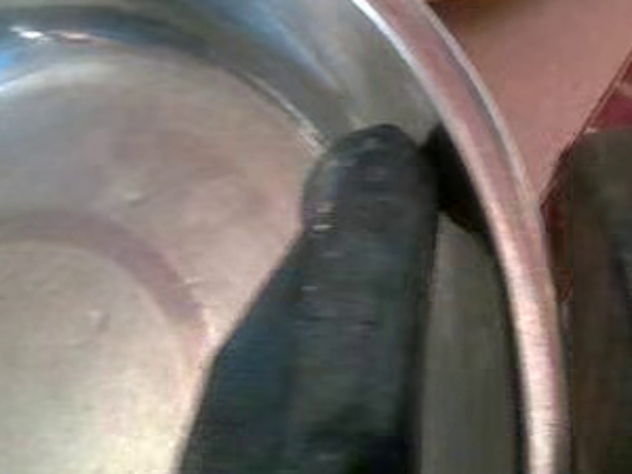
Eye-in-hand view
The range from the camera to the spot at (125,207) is 0.148m.
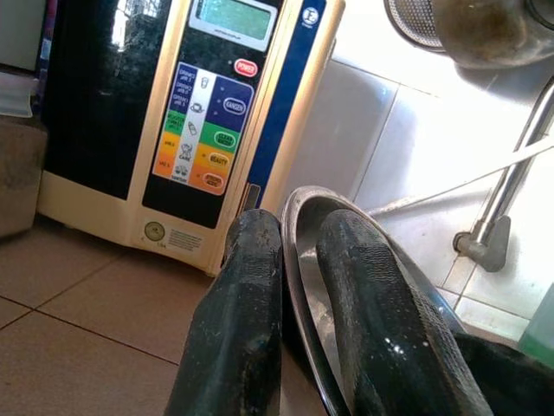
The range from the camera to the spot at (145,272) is 0.341m.
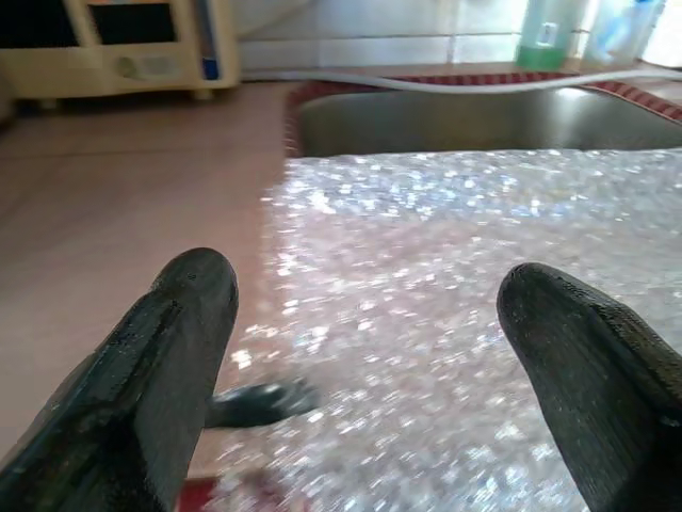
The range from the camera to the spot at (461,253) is 0.207m.
